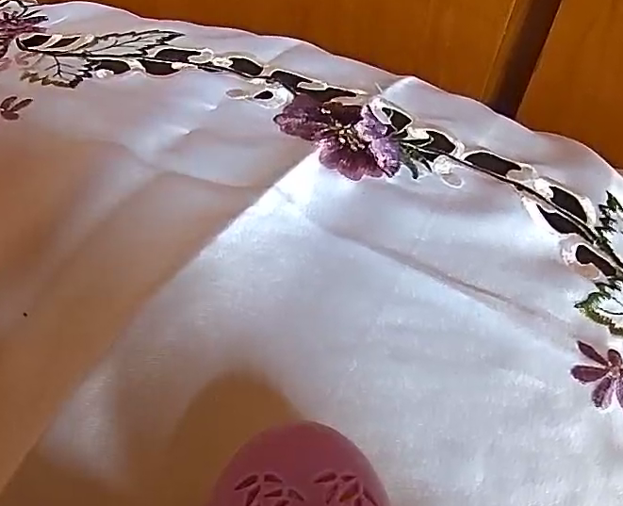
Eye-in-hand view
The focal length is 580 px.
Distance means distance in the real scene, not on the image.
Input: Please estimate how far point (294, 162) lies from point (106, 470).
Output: The actual distance between point (294, 162) and point (106, 470) is close to 135 mm.
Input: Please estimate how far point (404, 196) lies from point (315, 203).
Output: The actual distance between point (404, 196) and point (315, 203) is close to 36 mm.
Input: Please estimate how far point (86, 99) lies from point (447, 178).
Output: The actual distance between point (86, 99) and point (447, 178) is close to 155 mm.
